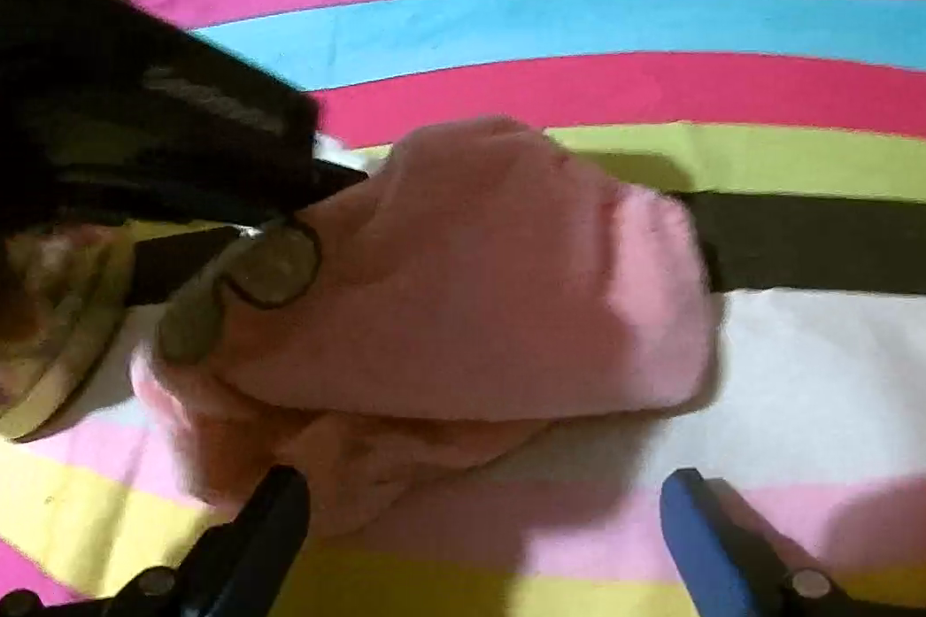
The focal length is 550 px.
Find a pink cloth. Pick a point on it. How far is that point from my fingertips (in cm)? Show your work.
Where the fingertips would meet: at (485, 485), depth ~ 12.9 cm
Pink cloth: at (500, 289), depth ~ 13.2 cm
Ahead = object depth - fingertip depth = 13.2 - 12.9 = 0.3 cm
Right of the fingertips ~ 0.4 cm
Down from the fingertips ~ -4.7 cm
Total distance = sqrt(ahead**2 + right**2 + down**2) = sqrt(0.3**2 + 0.4**2 + (-4.7)**2) = 4.7 cm
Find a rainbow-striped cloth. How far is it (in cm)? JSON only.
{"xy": [839, 10], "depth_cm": 22.3}
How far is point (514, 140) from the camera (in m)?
0.140
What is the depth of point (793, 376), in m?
0.133
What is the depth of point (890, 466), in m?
0.111
